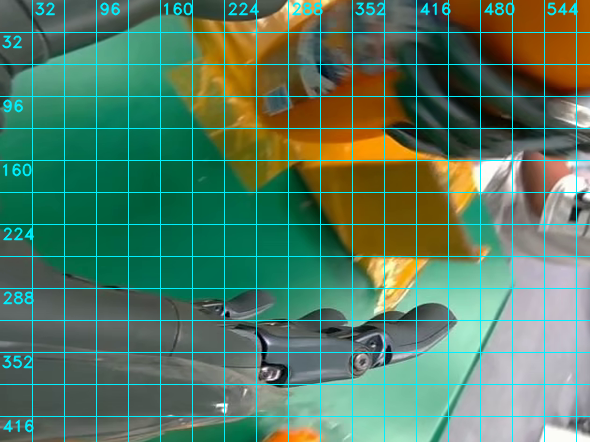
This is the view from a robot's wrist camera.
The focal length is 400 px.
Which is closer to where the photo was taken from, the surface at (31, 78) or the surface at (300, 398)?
surface at (31, 78)
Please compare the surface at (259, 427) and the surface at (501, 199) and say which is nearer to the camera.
surface at (259, 427)
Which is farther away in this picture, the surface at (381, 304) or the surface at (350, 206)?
surface at (381, 304)
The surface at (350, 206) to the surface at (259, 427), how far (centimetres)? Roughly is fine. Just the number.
21
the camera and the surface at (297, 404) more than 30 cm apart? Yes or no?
Yes
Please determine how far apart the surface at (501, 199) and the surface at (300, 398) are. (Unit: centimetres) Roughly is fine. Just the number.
68
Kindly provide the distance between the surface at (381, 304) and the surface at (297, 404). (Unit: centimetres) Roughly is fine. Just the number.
15
